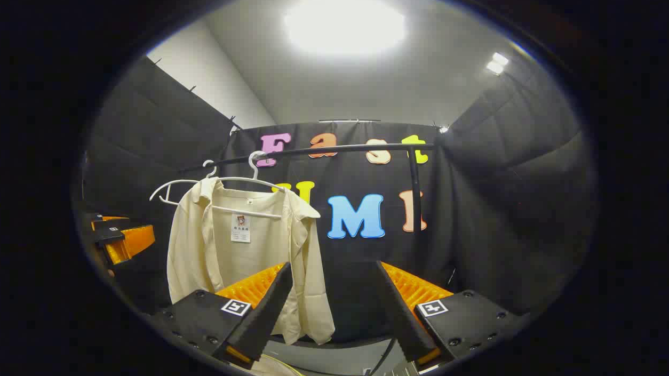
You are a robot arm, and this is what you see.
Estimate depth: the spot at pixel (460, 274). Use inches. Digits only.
24.8
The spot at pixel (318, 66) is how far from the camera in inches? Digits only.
73.5
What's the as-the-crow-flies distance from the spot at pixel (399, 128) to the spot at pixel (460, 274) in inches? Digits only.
49.4
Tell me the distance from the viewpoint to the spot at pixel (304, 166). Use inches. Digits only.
45.7
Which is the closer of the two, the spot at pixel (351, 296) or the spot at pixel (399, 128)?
spot at pixel (351, 296)
